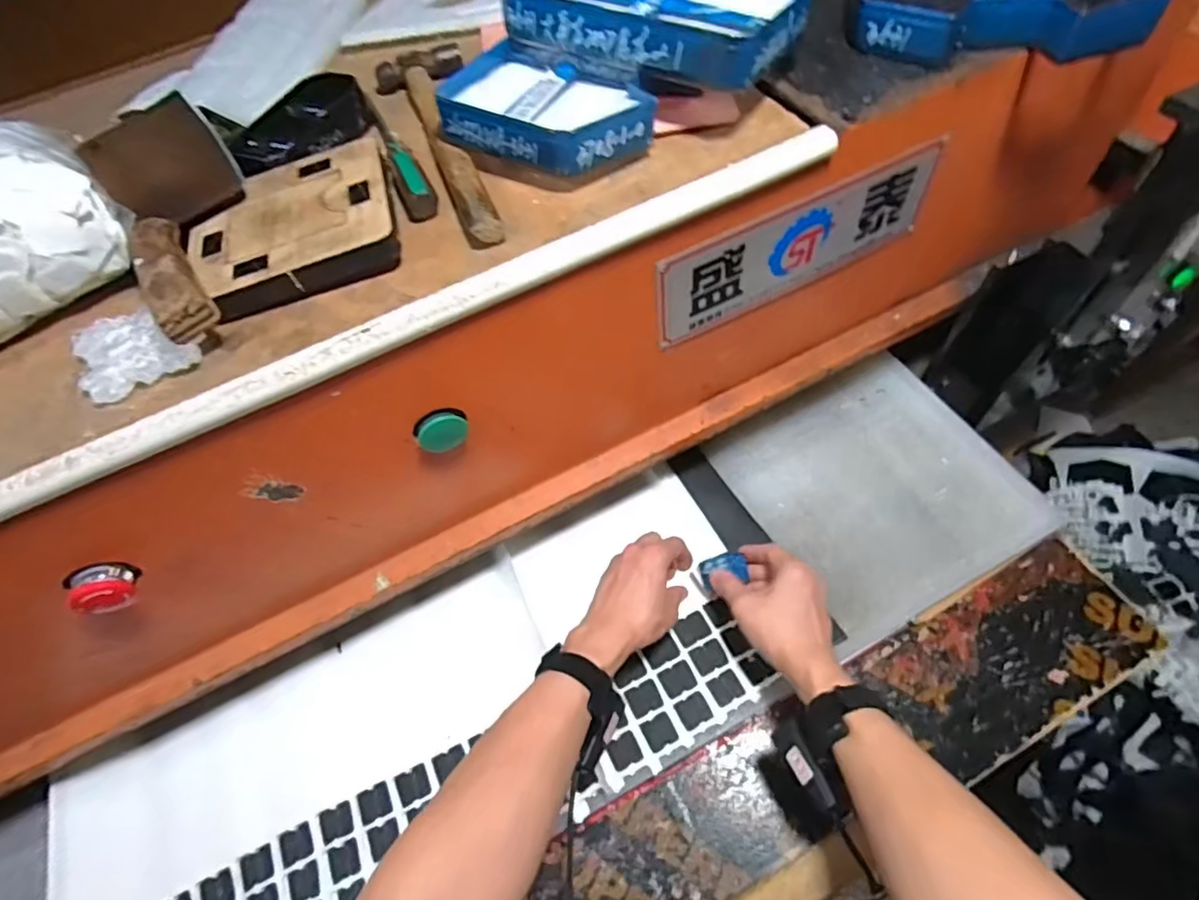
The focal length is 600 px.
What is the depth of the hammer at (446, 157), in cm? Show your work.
Edges: (423, 49), (475, 248)
True size parallel to the image plane ≈ 16.5 cm
Size in the image = √((475 − 423)² + (248 − 49)²) = 206 px
Depth = focal length × true size ÷ size in the image = 600 × 16.5 ÷ 206 = 48.1 cm
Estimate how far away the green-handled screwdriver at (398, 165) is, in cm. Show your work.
Edges: (368, 96), (426, 221)
True size parallel to the image plane ≈ 11.1 cm
Size in the image = √((426 − 368)² + (221 − 96)²) = 138 px
Depth = focal length × true size ÷ size in the image = 600 × 11.1 ÷ 138 = 48.3 cm
